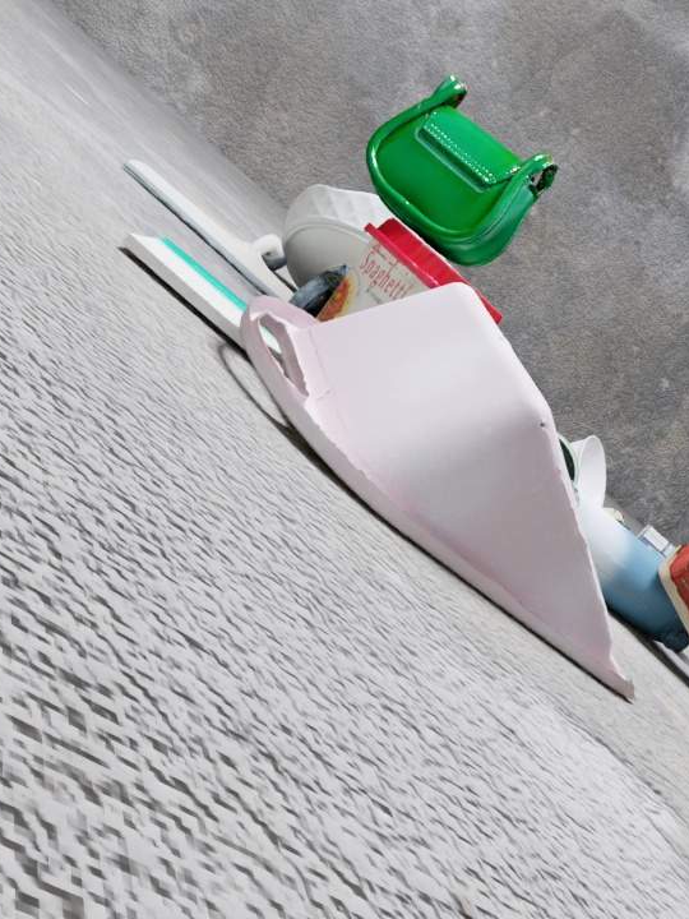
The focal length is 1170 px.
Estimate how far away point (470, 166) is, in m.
0.909
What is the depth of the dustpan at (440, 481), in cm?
70.0
